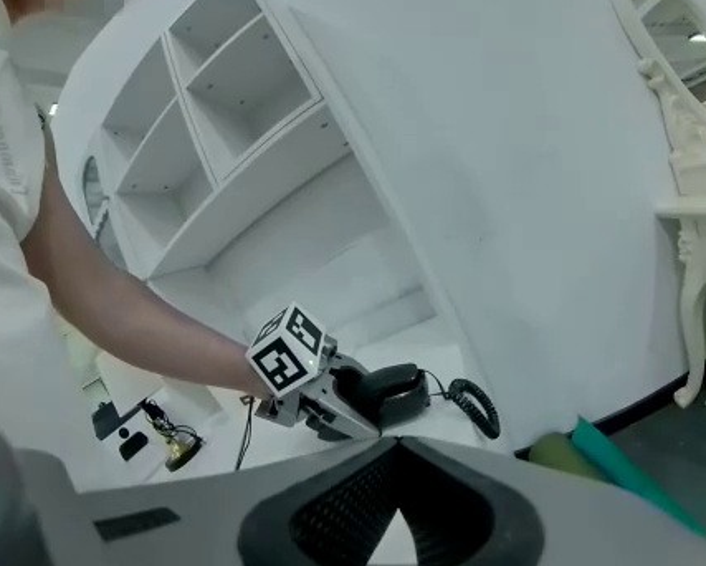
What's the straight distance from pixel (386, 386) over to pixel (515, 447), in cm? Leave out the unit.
77

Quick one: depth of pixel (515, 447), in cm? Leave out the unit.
64

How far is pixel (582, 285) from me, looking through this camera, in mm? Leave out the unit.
496

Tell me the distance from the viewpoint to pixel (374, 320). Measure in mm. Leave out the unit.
708

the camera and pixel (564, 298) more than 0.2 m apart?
Yep.

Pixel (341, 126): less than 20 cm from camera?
Nope.

